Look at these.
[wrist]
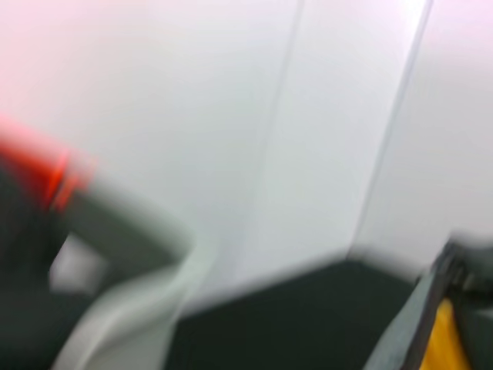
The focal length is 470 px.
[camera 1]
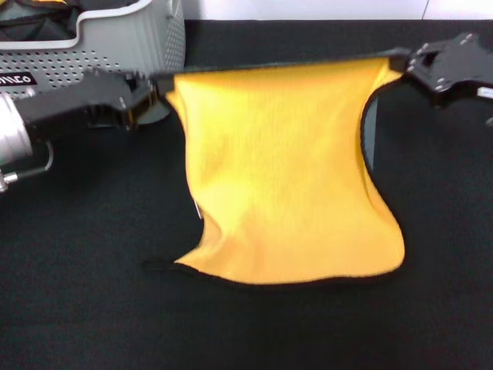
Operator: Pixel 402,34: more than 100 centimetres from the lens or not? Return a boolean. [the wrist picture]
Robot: false
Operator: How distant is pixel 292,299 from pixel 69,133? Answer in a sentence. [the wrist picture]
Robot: Measured in 3D, the distance from pixel 69,133 to pixel 292,299 is 47.5 centimetres.
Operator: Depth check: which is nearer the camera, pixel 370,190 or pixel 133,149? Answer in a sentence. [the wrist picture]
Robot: Out of pixel 370,190 and pixel 133,149, closest to the camera is pixel 133,149.
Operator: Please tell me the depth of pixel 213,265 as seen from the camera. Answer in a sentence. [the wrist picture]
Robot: Pixel 213,265 has a depth from the camera of 59.3 centimetres.
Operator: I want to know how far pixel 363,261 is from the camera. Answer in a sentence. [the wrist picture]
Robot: Seen from the camera, pixel 363,261 lies at a depth of 90.3 centimetres.
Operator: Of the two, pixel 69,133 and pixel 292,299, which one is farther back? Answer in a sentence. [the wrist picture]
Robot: Looking at pixel 69,133 and pixel 292,299, the one further back is pixel 292,299.
